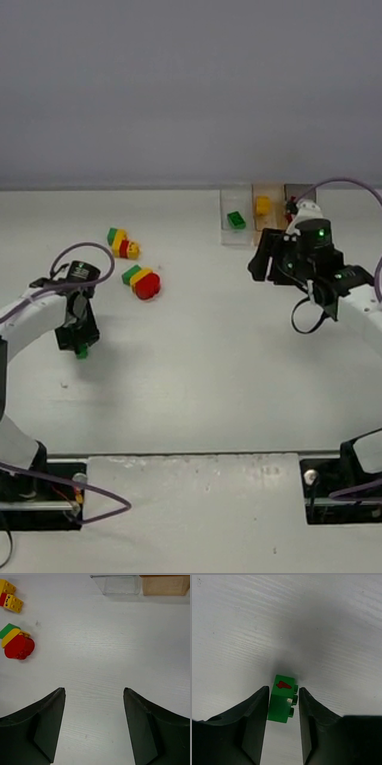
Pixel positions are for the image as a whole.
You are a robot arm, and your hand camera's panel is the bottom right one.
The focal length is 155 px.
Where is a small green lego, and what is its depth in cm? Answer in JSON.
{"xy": [282, 703], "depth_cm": 13.3}
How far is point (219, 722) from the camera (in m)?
0.065
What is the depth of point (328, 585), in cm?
11.3
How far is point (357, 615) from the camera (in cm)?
12.2
